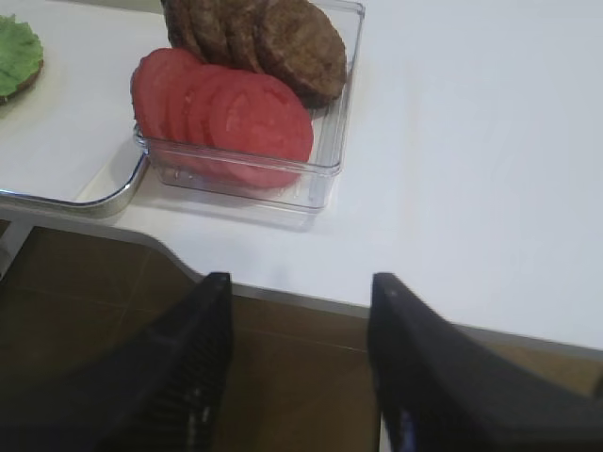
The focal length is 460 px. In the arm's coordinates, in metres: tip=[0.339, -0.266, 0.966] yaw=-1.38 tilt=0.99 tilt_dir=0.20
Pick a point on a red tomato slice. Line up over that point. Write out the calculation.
Red tomato slice: at (162, 68)
Spot straight below the gripper: (301, 420)
Error right in the picture ≈ -0.092 m
Error up in the picture ≈ 0.198 m
Picture right, in the arm's axes = (cos(yaw), sin(yaw)) = (cos(-1.38), sin(-1.38)) = (0.190, -0.982)
Picture up, in the arm's axes = (-sin(yaw), cos(yaw)) = (0.982, 0.190)
Move = error right * picture right + error up * picture up = -0.092 * (0.190, -0.982) + 0.198 * (0.982, 0.190) = (0.177, 0.128) m
New position = tip + move = (0.339, -0.266) + (0.177, 0.128) = (0.516, -0.138) m
Distance to move = sqrt(0.177^2 + 0.128^2) = 0.218 m
Lined up before the move (within 0.02 m)? 0.218 >= 0.02, so no
